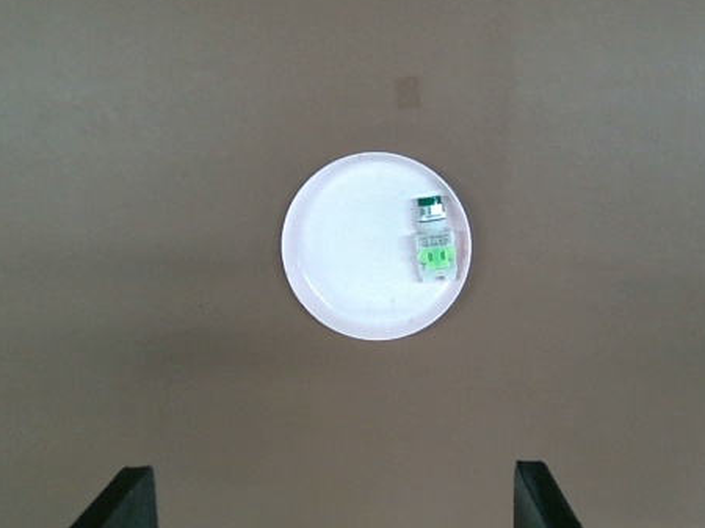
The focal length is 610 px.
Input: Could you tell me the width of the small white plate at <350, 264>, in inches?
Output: About 7.2 in across.
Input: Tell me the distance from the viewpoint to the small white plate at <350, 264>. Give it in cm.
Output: I'd say 60.9 cm.
